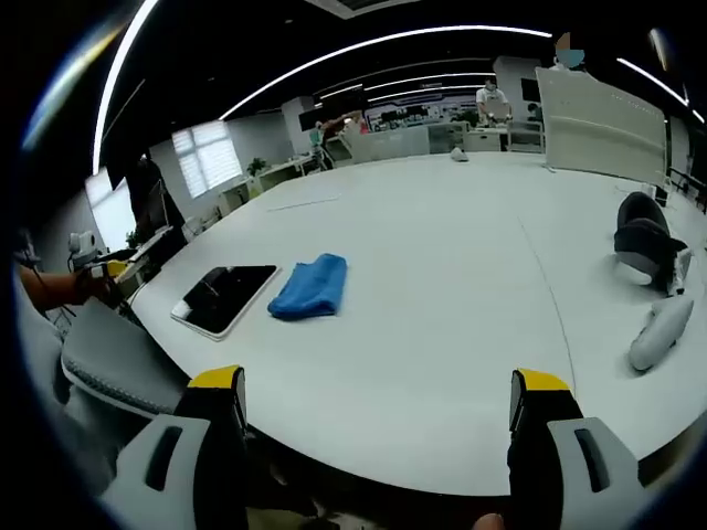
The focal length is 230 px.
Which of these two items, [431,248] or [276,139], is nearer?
[431,248]

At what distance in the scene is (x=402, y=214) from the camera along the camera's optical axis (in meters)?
0.449

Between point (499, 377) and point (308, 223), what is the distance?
19.56 inches

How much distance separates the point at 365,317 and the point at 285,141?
716.6cm

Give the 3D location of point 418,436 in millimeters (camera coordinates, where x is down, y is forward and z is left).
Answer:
(118, 129, -36)

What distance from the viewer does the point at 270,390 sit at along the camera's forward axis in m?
0.185

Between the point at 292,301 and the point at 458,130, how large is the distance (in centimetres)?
160.0

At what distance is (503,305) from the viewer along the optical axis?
0.207m

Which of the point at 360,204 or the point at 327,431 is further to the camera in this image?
the point at 360,204

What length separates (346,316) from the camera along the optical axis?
0.824ft

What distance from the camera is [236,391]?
0.079m

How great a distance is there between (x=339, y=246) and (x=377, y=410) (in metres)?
0.284

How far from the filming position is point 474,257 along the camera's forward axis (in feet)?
0.929

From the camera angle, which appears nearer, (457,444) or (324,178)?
(457,444)

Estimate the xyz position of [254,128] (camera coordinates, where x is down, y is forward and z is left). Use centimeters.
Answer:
(-386.2, 498.6, 308.6)

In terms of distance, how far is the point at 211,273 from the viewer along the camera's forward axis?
0.442 metres

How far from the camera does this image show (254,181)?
3838 mm
